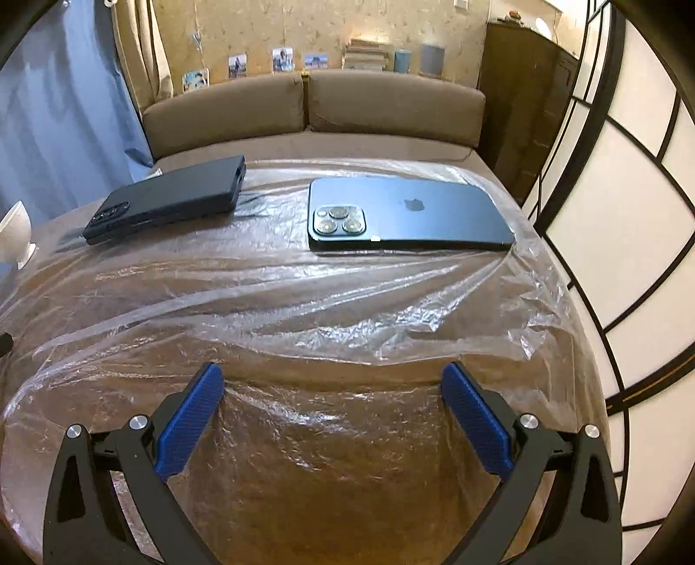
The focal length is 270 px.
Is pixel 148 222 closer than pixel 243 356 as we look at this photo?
No

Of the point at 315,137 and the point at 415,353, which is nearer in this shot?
the point at 415,353

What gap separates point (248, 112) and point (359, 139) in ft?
1.85

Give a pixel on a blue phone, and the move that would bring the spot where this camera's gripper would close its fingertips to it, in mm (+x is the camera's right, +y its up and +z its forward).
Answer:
[403,215], offset (42, 85, 29)

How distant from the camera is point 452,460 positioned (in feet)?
0.28

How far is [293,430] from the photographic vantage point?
3.76 inches

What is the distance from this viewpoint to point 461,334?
0.388 feet

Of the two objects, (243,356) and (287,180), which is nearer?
(243,356)

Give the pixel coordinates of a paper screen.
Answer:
[630, 217]

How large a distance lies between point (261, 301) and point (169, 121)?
1526mm

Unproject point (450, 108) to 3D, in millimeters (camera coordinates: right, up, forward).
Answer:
(581, 928, 1015)

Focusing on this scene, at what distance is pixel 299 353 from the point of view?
11.4cm

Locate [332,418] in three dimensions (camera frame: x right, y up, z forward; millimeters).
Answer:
(-1, -50, 98)

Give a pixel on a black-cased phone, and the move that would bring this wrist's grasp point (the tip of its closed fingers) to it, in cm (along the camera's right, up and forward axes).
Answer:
(169, 200), offset (-12.1, 10.4, 3.0)

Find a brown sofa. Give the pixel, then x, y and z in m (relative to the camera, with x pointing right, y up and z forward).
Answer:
(312,109), at (-0.107, 0.900, 1.084)

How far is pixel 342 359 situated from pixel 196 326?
0.07 metres

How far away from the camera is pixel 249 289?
13.3 centimetres

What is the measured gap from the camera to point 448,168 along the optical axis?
20.9 cm

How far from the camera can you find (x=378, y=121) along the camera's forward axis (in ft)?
3.62

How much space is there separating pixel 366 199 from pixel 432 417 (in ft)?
0.44

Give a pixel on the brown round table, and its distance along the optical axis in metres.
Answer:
(312,478), 0.085 metres

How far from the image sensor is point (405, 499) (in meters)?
0.08
